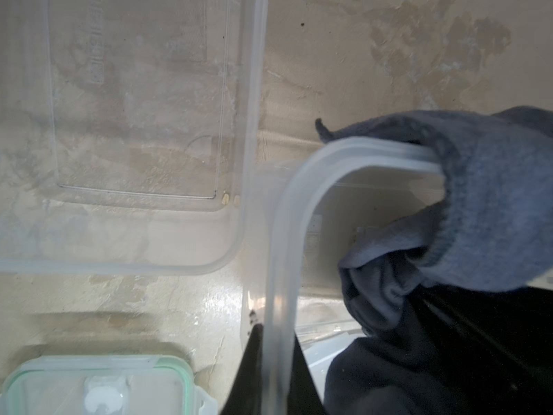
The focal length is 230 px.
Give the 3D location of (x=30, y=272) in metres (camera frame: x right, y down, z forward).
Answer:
(-0.183, 0.046, 0.172)

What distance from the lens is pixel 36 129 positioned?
15.5 centimetres

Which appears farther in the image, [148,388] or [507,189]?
[148,388]

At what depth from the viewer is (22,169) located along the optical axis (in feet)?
0.52

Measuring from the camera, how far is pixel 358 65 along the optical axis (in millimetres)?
180

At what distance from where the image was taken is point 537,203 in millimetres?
66

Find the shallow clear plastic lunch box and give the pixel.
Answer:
(247, 143)

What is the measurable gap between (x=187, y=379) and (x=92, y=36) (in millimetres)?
259

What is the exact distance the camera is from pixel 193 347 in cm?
20.2

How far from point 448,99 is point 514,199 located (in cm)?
17.5

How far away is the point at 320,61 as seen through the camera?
0.17m

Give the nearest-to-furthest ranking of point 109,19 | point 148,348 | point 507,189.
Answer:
1. point 507,189
2. point 109,19
3. point 148,348

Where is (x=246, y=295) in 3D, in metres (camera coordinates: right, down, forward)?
(-0.026, 0.070, 0.200)

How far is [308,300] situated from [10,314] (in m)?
0.23

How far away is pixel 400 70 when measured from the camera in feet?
0.61

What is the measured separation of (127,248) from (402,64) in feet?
0.84

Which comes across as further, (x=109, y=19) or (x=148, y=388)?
(x=148, y=388)

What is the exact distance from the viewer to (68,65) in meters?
0.15
